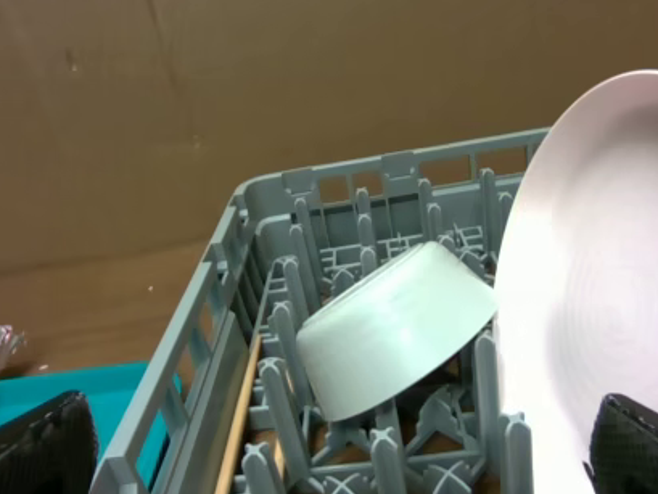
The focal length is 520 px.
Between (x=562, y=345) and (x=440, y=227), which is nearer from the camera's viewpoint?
(x=562, y=345)

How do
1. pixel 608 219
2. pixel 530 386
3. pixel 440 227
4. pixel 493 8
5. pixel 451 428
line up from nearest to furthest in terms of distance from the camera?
pixel 608 219 < pixel 530 386 < pixel 451 428 < pixel 440 227 < pixel 493 8

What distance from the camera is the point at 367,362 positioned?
0.787 ft

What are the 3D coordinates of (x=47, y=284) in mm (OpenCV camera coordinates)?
(-327, 42, 613)

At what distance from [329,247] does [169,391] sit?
0.27 m

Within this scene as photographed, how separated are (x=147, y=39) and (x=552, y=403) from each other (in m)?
0.50

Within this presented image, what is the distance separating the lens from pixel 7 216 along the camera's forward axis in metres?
0.62

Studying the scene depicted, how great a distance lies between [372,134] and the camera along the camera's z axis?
0.58 m

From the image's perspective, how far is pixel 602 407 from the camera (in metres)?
0.09

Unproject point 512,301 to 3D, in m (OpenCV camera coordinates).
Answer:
(0.099, 0.029, 0.280)

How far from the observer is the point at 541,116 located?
567 mm

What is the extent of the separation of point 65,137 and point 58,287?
6.69 inches

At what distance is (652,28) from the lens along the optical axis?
52.3cm

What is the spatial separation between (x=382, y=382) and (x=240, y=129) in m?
0.41

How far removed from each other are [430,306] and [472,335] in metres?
0.02

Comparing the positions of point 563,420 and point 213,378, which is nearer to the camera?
point 563,420

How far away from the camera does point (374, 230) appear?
0.49 metres

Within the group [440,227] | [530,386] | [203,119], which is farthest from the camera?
[203,119]

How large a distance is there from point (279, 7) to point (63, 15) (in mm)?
217

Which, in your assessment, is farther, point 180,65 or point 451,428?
point 180,65

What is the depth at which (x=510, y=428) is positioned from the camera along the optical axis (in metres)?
0.20

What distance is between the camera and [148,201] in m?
0.62

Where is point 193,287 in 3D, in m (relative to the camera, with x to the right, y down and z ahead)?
(-0.083, 0.025, 0.326)
